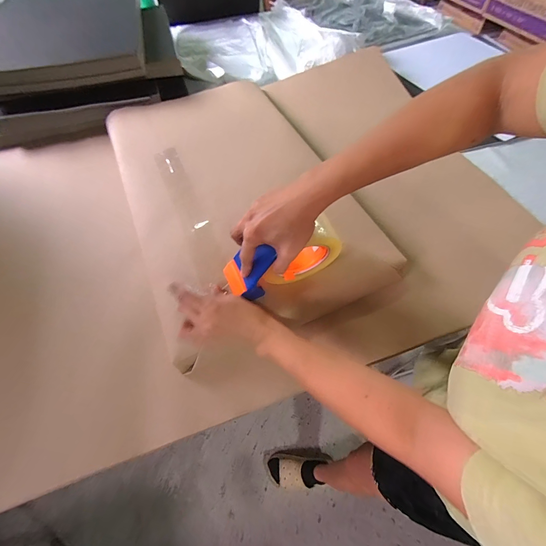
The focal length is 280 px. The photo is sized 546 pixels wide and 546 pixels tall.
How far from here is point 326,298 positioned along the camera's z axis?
42.9cm

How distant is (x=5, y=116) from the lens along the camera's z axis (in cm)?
64.5

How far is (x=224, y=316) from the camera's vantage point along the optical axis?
0.35 meters

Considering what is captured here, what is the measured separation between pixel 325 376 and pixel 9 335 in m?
0.54

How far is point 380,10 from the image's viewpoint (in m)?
0.97

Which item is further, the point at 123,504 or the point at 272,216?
the point at 123,504

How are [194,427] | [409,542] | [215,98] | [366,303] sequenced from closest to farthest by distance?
[194,427]
[366,303]
[215,98]
[409,542]

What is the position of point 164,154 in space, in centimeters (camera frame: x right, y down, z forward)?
(-22.5, -24.6, 58.6)

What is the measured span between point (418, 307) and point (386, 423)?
0.788 ft

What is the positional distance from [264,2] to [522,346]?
235.8 cm

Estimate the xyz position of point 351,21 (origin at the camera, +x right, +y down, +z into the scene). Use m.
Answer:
(0.272, -0.870, 0.980)

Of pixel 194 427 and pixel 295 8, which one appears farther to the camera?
pixel 295 8

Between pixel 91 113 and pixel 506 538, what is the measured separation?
944 millimetres

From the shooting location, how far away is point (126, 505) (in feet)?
3.31

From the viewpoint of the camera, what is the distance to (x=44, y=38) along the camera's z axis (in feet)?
3.06

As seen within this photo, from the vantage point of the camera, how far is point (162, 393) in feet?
1.33

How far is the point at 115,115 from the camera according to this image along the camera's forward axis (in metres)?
0.66

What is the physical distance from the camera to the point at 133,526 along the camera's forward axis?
0.98 metres

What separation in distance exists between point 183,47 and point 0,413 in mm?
1083

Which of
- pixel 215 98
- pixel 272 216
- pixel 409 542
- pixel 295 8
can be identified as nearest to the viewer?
pixel 272 216

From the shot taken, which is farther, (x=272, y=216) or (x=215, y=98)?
(x=215, y=98)

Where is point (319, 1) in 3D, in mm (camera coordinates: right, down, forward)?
(172, -993, 1036)

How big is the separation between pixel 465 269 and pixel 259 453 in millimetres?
927
